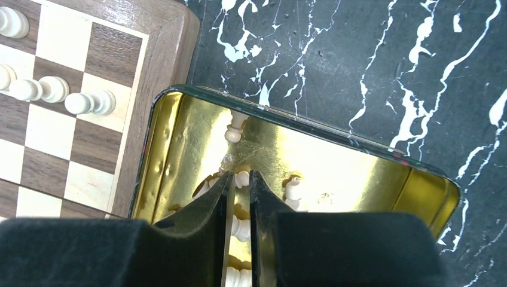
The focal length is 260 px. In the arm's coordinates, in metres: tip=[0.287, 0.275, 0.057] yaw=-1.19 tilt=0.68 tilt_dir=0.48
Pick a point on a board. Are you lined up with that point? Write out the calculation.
Board: pixel (71, 153)
Spot straight below the gripper: (246, 160)
Gap right in the image ≈ -0.114 m
Gap up in the image ≈ 0.009 m
Image right, in the arm's axes = (cos(yaw), sin(yaw)) = (cos(-1.19), sin(-1.19)) = (0.372, -0.928)
Image up, in the arm's axes = (-sin(yaw), cos(yaw)) = (0.928, 0.372)
Move = gap right × image right + gap up × image up = -0.114 × (0.372, -0.928) + 0.009 × (0.928, 0.372) = (-0.034, 0.109) m
New position = tip + move = (0.287, 0.275) + (-0.034, 0.109) = (0.253, 0.384) m
Length of the move = √((-0.034)² + 0.109²) = 0.114 m
Lined up (within 0.02 m)? 0.114 ≥ 0.02, so no
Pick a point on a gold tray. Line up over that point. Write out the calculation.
Gold tray: pixel (360, 182)
Spot straight below the gripper: (246, 160)
Gap right in the image ≈ 0.082 m
Gap up in the image ≈ -0.016 m
Image right, in the arm's axes = (cos(yaw), sin(yaw)) = (cos(-1.19), sin(-1.19)) = (0.372, -0.928)
Image up, in the arm's axes = (-sin(yaw), cos(yaw)) = (0.928, 0.372)
Move = gap right × image right + gap up × image up = 0.082 × (0.372, -0.928) + (-0.016) × (0.928, 0.372) = (0.016, -0.082) m
New position = tip + move = (0.287, 0.275) + (0.016, -0.082) = (0.303, 0.193) m
Length of the move = √(0.016² + (-0.082)²) = 0.084 m
Already lined up (within 0.02 m)? 0.084 ≥ 0.02, so no
